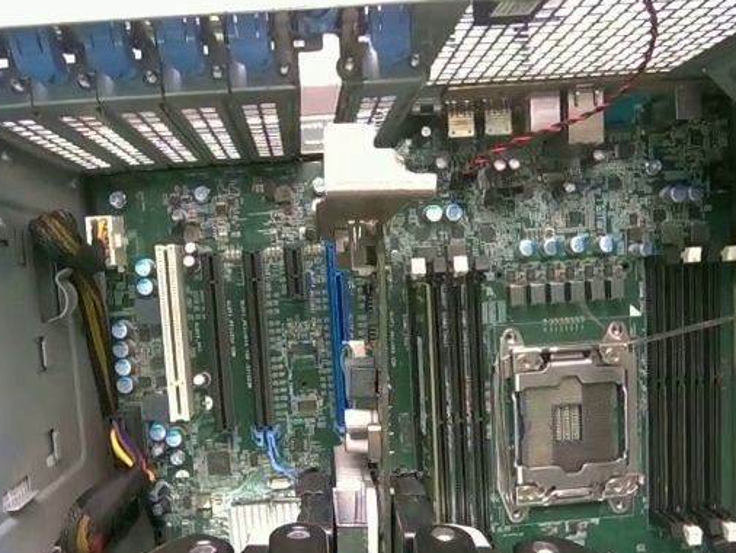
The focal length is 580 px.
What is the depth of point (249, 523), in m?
0.291
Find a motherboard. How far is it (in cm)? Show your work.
Location: (541, 415)
Opposite edges: (114, 346), (730, 350)
Apparent span = √((730 - 114)² + (350 - 346)²) = 616 px
Physical span ≈ 31.7 cm
Depth = focal length · physical span / apparent span = 580 · 31.7 / 616 = 29.8 cm
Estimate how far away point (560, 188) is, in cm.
28.8
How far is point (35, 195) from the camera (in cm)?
23.2
